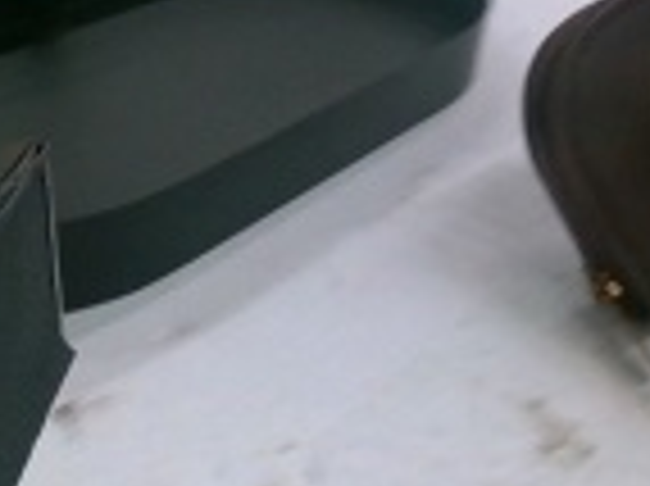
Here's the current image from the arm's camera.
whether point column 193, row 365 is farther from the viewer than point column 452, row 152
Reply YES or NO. NO
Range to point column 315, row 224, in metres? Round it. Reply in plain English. Close to 0.30 m.
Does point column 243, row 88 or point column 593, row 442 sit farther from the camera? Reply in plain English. Point column 243, row 88, I'd say.
